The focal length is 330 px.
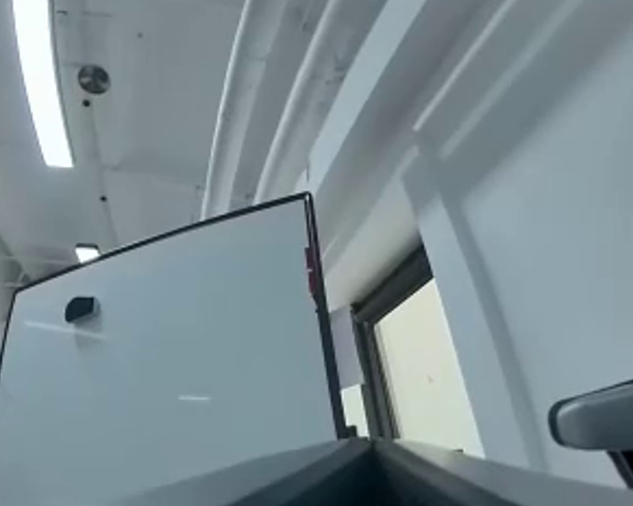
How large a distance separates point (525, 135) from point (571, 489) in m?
0.736

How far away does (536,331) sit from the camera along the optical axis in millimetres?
523

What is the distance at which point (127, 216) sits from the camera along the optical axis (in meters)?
3.183

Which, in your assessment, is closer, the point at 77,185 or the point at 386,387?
the point at 386,387

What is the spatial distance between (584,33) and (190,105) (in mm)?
2454

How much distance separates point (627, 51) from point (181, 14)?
2.288m

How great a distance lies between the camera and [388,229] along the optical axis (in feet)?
3.874

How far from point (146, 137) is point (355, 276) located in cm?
214.6

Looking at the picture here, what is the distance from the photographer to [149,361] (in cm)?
75.4

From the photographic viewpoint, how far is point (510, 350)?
0.560 metres

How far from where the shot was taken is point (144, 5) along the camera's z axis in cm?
172.2

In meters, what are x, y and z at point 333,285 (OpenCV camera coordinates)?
(0.077, 0.148, 1.480)

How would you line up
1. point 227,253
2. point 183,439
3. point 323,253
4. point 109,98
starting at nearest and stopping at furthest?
1. point 183,439
2. point 227,253
3. point 323,253
4. point 109,98

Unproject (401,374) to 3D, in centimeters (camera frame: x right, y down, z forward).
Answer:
(37.7, 55.7, 139.1)

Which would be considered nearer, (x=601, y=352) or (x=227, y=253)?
(x=601, y=352)

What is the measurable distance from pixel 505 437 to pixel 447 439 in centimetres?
70.5

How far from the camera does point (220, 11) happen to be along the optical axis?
180.7 cm

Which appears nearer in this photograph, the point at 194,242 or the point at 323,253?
the point at 194,242

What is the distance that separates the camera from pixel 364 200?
3.747 ft

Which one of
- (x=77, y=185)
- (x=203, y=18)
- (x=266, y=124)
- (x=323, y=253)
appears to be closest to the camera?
(x=266, y=124)

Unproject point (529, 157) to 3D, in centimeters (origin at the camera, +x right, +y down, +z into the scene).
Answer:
(43.4, -20.8, 58.2)

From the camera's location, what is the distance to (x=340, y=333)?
2.199 feet

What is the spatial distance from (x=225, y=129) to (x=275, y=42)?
0.317 m
